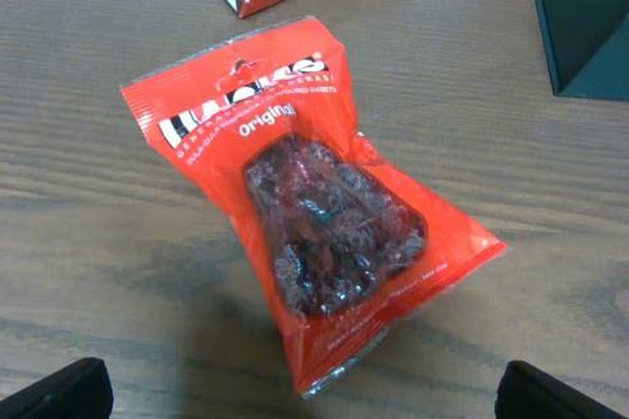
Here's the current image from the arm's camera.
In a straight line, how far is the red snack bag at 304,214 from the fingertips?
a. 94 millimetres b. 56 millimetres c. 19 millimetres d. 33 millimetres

a

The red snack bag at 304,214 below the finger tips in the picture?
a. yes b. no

b

